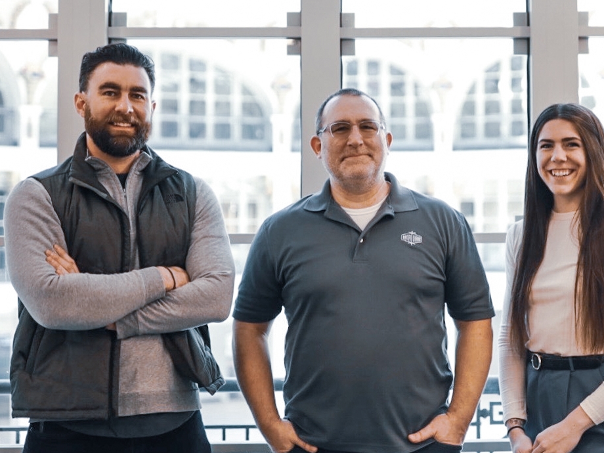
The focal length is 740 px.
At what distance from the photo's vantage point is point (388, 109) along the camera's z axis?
2.73 m

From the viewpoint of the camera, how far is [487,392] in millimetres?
2694

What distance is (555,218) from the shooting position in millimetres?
2108

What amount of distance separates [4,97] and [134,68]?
87 centimetres

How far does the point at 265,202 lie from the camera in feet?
8.98

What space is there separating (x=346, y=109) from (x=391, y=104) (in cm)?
63

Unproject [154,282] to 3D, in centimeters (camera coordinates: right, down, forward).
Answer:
(-38, 15, 195)

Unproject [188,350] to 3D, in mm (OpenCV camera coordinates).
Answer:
(-307, 338, 2015)

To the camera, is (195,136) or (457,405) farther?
(195,136)

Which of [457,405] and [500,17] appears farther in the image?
[500,17]

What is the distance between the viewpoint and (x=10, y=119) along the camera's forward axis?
9.01 ft

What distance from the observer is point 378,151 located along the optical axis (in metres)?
2.13

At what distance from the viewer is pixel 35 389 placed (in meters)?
1.91

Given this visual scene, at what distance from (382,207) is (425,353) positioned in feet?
1.41

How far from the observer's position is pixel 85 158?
2089 mm

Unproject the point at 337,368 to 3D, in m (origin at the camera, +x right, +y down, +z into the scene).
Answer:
(0.10, 0.38, 1.99)

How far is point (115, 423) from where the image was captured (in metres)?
1.93

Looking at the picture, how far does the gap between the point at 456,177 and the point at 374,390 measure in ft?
3.43

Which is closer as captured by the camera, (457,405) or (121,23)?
(457,405)

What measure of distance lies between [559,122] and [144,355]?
1.31m

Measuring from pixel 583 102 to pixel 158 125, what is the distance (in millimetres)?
1571
